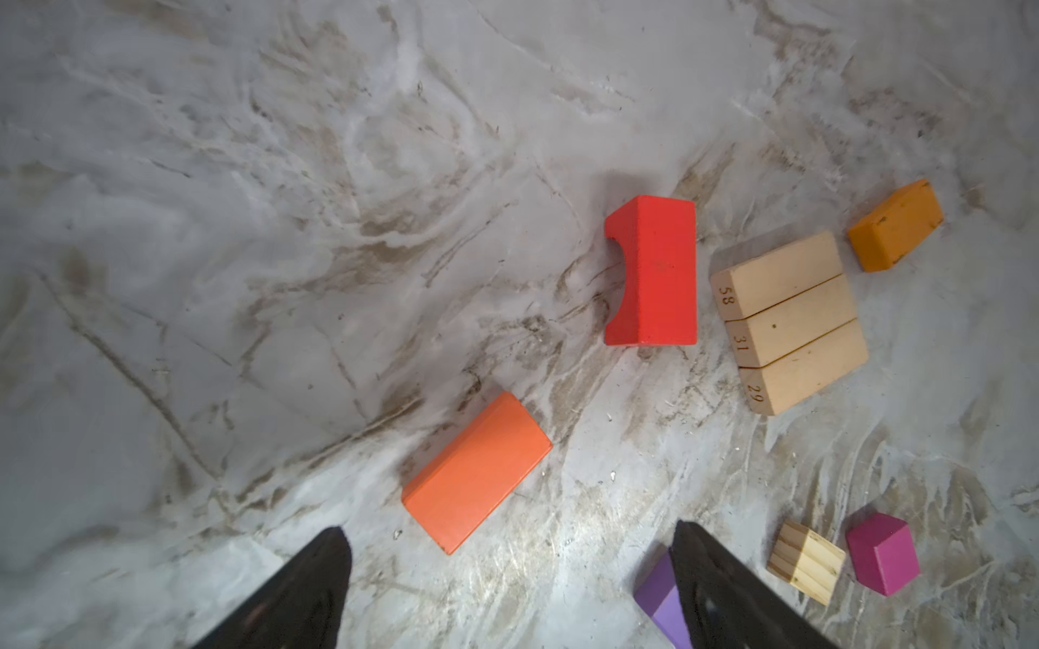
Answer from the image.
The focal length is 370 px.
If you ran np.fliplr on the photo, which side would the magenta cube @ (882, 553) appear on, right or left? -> left
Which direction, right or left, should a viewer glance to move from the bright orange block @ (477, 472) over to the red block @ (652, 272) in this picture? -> right
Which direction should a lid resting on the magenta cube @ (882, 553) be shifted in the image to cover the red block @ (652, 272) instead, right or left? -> left
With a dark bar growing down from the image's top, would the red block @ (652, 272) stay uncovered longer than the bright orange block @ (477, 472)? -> no
